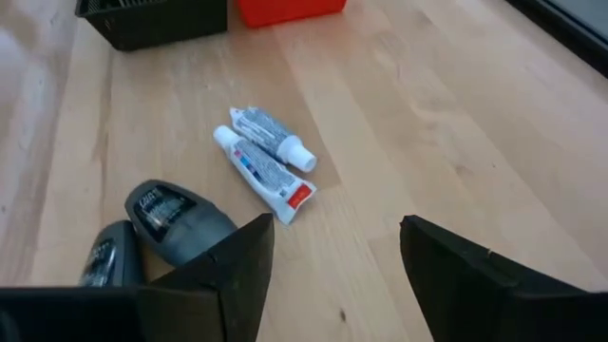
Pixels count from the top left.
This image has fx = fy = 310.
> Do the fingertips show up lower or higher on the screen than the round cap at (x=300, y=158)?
lower
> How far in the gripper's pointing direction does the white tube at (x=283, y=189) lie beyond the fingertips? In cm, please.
11.5
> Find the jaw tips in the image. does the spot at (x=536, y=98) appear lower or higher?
higher
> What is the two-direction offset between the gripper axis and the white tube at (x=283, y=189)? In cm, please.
left 2.8 / down 3.6
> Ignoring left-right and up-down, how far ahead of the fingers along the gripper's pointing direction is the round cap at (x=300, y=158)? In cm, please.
13.5
